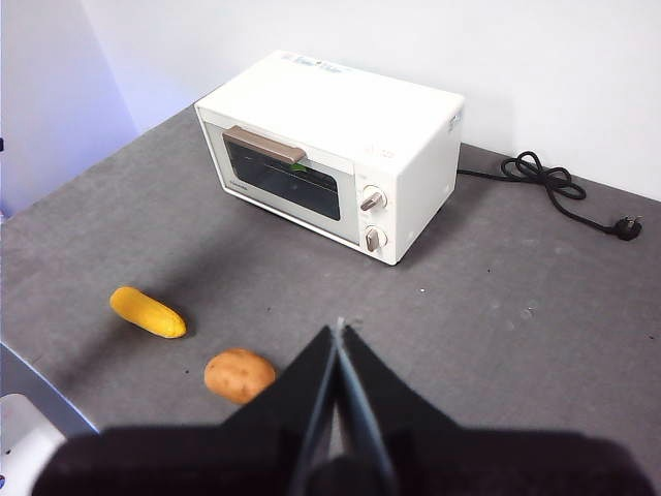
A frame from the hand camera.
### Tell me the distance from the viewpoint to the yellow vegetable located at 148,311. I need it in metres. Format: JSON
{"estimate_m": 0.660}

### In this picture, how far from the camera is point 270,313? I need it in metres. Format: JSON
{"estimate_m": 0.686}

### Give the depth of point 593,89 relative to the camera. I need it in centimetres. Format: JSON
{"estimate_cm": 73.2}

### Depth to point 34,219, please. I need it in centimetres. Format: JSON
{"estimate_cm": 85.5}

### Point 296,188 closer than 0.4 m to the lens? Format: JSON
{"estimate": false}

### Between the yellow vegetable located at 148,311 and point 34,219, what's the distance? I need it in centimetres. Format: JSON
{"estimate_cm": 37.4}

